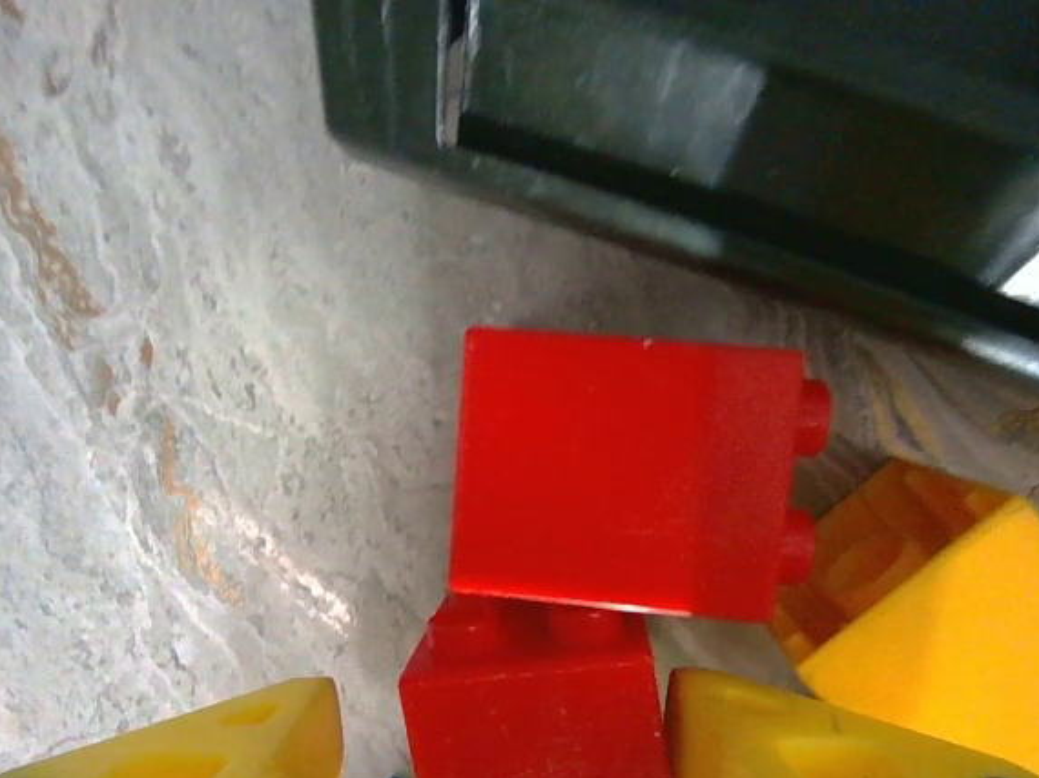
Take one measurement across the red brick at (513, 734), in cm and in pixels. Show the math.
Real size: about 3.0 cm
Opposite edges: (407, 734), (664, 734)
Size in pixels = 664 - 407 = 257 px
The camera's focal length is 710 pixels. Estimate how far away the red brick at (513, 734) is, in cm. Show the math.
Depth = focal length * real size / size in pixels = 710 * 3.0 / 257 = 8.3 cm
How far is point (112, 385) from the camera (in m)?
0.121
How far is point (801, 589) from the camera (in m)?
0.096
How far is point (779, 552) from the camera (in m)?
0.081
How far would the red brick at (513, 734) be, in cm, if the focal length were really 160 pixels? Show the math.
Depth = focal length * real size / size in pixels = 160 * 3.0 / 257 = 1.9 cm
